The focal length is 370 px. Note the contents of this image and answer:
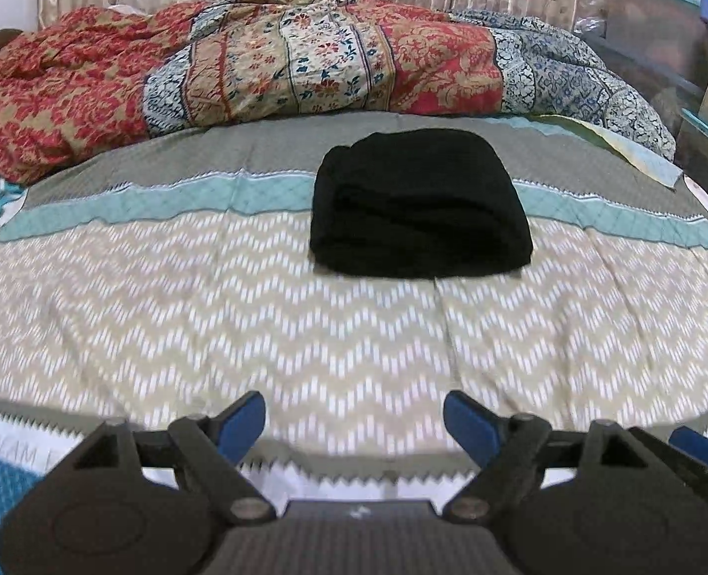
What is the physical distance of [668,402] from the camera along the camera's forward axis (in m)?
0.233

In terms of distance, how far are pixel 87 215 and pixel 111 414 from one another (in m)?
0.335

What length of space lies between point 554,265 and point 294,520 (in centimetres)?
37.4

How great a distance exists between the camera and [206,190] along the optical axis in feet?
1.445

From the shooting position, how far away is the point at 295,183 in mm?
453

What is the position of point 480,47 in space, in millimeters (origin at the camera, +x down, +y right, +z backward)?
(-461, 235, -568)

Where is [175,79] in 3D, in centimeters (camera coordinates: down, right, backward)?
(-36.6, -31.1, -51.9)

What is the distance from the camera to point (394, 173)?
35.1 cm

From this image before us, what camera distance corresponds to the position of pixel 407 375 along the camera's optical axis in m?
0.275

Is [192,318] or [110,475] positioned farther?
[192,318]

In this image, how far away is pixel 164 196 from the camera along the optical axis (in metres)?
0.439

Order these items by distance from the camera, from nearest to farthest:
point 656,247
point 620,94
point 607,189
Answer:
point 656,247, point 607,189, point 620,94

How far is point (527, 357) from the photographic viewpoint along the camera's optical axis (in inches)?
11.14

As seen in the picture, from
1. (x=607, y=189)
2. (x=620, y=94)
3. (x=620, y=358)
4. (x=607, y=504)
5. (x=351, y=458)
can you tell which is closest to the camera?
(x=607, y=504)

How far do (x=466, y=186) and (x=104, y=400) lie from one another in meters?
0.363

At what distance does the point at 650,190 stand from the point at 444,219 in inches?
20.46

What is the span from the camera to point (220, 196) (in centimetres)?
43.0

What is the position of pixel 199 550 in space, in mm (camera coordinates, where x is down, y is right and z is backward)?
(41, -25, -44)

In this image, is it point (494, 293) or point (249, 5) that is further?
point (249, 5)

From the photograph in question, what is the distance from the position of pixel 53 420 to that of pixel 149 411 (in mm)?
99

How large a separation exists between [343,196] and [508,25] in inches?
31.33

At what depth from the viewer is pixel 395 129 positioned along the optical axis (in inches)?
22.42

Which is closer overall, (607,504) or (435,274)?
(607,504)
